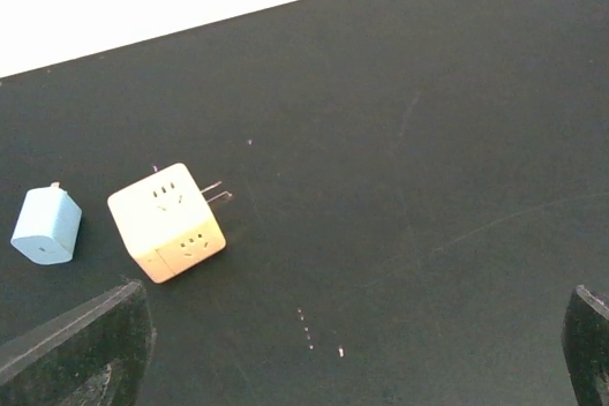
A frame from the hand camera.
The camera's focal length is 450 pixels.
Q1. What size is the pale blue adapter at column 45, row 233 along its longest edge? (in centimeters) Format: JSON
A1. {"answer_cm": 6.0}

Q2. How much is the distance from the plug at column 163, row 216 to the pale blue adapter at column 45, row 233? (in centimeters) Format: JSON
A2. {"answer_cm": 8.9}

